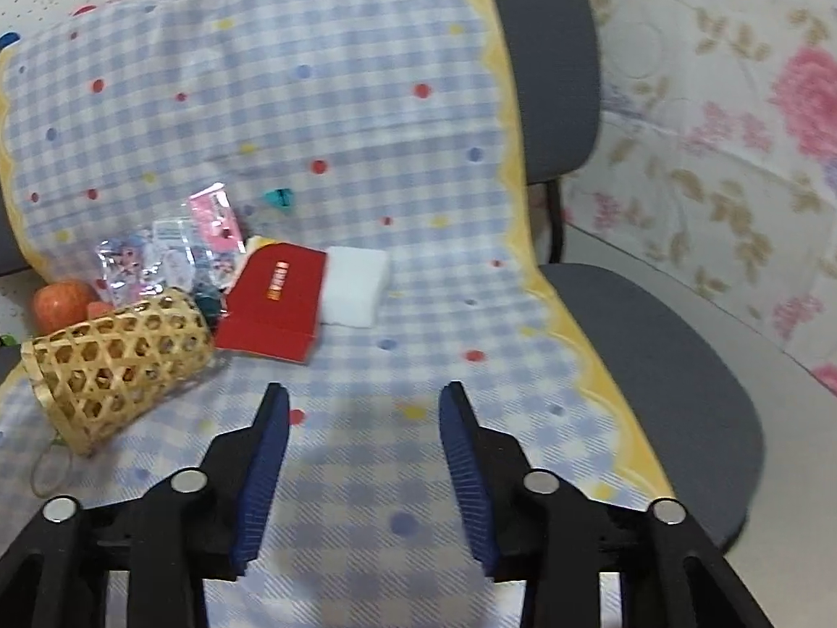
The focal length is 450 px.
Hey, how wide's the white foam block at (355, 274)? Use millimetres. 55 mm
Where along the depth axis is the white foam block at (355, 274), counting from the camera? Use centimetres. 41.9 cm
